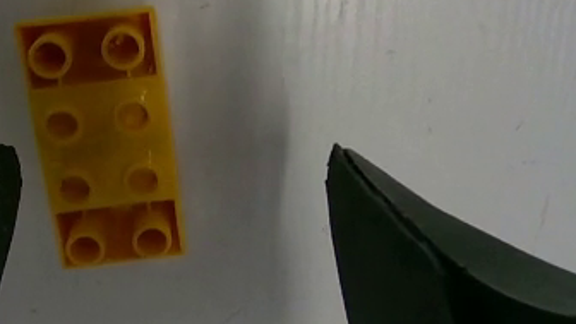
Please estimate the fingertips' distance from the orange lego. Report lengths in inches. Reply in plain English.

The orange lego is 0.9 inches away.

